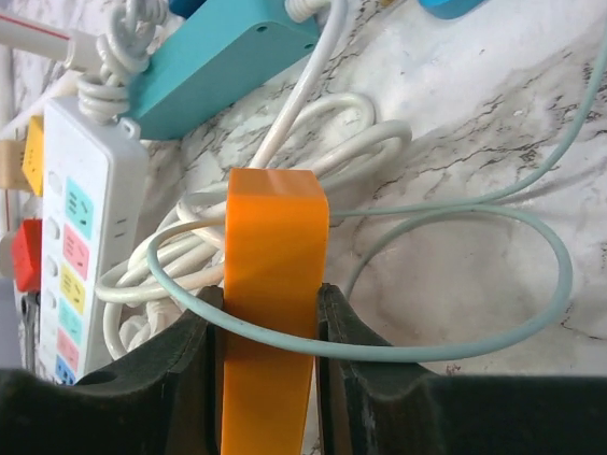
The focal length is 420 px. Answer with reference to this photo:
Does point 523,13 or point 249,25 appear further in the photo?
point 249,25

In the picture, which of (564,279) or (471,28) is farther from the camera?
(471,28)

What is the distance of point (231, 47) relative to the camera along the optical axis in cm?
22.0

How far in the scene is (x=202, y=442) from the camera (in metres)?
0.097

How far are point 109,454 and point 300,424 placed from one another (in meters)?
0.113

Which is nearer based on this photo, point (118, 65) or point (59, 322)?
point (118, 65)

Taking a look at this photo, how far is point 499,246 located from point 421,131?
2.49 inches

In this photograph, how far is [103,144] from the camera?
0.846 ft

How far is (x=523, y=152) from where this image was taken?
0.560ft

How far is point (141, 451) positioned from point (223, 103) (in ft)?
0.842

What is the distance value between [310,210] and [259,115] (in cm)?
16.8

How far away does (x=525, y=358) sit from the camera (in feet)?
0.555

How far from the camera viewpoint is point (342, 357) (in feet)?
0.278

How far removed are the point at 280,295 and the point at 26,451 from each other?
3.64 inches

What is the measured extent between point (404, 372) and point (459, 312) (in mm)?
124

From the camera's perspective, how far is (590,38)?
0.157 metres

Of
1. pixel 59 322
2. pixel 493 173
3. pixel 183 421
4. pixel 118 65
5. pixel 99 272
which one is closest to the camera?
pixel 183 421

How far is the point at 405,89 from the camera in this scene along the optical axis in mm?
205

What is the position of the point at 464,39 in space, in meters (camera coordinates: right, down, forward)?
(0.070, -0.082, 0.187)

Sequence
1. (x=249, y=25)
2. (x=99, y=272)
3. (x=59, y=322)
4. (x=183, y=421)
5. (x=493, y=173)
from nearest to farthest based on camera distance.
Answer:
(x=183, y=421), (x=493, y=173), (x=249, y=25), (x=99, y=272), (x=59, y=322)

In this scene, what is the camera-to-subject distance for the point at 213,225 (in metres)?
0.190

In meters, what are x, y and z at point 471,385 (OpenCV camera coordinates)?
(0.013, 0.012, 0.033)

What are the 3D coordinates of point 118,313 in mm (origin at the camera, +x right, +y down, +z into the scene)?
(-140, 65, 314)
